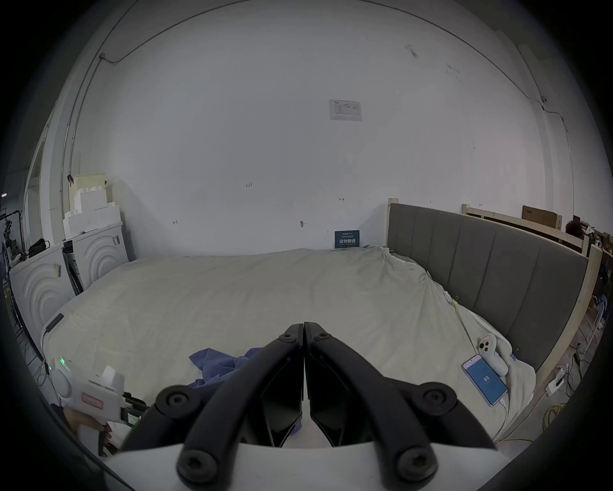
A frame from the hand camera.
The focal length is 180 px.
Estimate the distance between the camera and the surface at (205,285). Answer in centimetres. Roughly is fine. 73 centimetres
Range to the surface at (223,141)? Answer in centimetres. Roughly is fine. 102 centimetres
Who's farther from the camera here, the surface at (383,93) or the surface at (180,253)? the surface at (180,253)
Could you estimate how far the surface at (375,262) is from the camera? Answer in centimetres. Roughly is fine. 88 centimetres
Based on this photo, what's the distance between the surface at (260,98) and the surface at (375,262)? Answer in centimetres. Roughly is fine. 128 centimetres
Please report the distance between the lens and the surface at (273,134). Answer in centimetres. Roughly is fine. 103 centimetres
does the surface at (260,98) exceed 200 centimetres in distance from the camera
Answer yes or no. no
